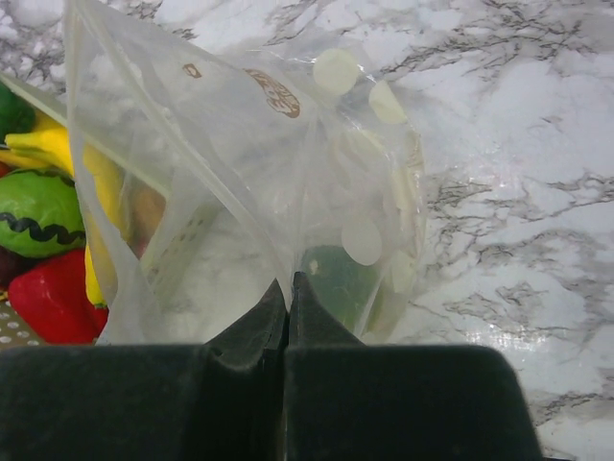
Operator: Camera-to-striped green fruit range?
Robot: Approximately 12.5 inches.
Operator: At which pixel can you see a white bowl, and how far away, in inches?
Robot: There isn't a white bowl in this view.
